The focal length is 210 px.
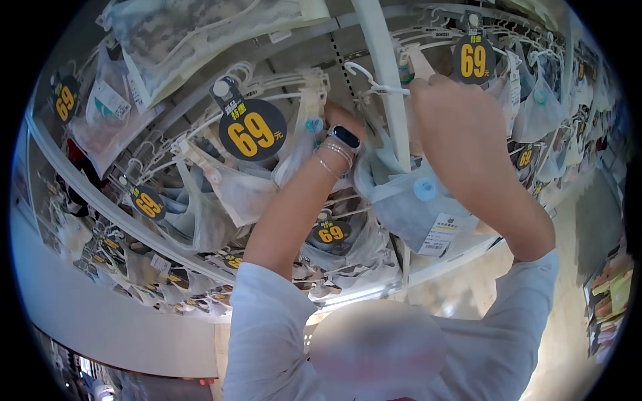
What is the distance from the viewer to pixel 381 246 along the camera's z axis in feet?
2.18

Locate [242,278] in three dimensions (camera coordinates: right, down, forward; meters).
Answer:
(-0.108, 0.093, 0.244)

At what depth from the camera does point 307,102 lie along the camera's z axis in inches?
11.05

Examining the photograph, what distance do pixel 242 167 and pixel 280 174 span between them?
10.0cm

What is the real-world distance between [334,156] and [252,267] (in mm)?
196

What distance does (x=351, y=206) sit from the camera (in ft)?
2.07

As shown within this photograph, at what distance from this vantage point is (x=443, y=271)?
1224 millimetres

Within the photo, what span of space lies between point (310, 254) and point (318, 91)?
16.68 inches

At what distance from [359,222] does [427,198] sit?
33.5 centimetres

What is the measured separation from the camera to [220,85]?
0.20m

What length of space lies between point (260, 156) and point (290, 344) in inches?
11.21

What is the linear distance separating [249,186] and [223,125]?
0.11 meters

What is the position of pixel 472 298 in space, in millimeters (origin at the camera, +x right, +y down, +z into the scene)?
(1053, 651, 1089)

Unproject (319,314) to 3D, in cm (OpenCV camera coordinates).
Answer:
(-4.3, 84.2, 147.1)

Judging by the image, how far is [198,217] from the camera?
1.312ft

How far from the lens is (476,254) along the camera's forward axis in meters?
1.06

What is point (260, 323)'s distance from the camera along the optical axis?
0.695ft

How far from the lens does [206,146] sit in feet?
1.43
